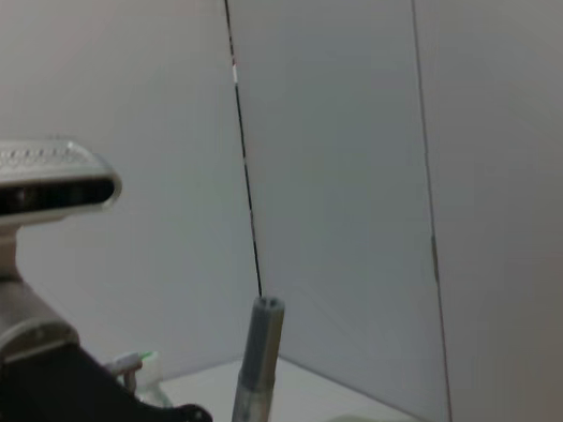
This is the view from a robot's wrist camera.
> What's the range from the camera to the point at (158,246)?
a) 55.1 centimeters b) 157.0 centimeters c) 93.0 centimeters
c
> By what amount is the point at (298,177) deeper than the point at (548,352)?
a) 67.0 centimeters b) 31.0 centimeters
b
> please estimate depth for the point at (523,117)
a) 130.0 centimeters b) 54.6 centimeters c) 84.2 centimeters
b
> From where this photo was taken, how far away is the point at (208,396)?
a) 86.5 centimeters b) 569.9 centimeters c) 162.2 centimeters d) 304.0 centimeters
a
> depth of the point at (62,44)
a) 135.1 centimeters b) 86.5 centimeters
b
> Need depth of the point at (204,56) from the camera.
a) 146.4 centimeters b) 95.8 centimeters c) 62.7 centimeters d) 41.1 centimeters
b
